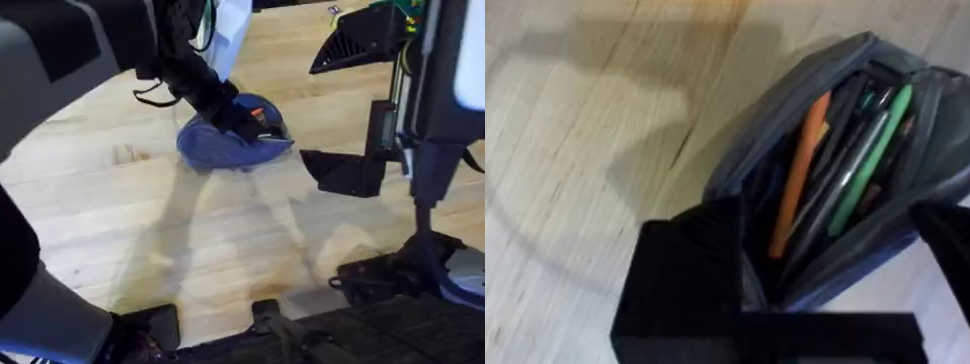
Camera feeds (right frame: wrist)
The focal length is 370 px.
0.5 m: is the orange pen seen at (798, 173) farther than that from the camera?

No.

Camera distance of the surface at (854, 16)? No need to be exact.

26 cm.

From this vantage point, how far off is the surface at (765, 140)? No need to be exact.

20 cm.

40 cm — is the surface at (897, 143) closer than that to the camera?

Yes.

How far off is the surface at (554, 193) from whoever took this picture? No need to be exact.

25 cm.

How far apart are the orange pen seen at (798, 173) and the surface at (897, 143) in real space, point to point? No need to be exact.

7 cm.

